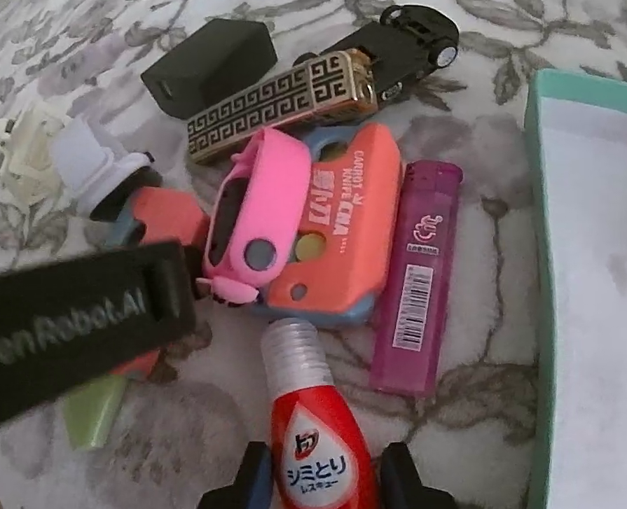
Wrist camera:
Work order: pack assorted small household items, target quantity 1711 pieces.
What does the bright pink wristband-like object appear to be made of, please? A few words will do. Soft rubber or silicone
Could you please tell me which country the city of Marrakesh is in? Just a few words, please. Morocco
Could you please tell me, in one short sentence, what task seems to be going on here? A gripper seems to be picking up or handling small items from a cluttered surface, possibly to sort them into a tray.
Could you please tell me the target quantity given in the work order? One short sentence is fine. The target quantity in the work order is 1711 pieces.
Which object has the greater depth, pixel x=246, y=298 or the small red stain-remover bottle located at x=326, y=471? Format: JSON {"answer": "pixel x=246, y=298"}
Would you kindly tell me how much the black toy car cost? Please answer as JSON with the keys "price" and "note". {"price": null, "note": "The price can't be told from the photo."}
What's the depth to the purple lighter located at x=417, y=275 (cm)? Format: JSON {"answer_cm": 12.7}
